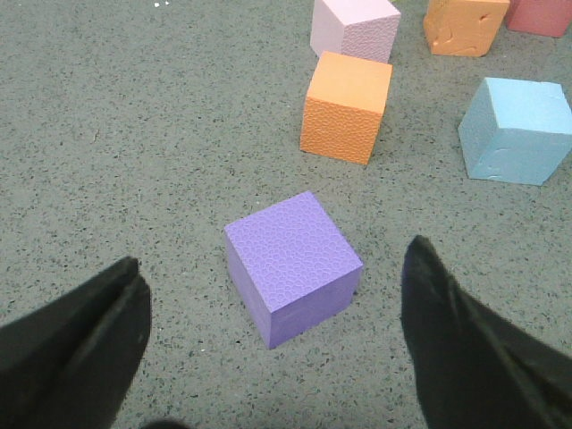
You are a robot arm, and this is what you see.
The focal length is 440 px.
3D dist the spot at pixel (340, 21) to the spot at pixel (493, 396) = 373 mm
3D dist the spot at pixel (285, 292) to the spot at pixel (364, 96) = 172 mm
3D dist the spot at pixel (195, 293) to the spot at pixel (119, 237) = 73 mm
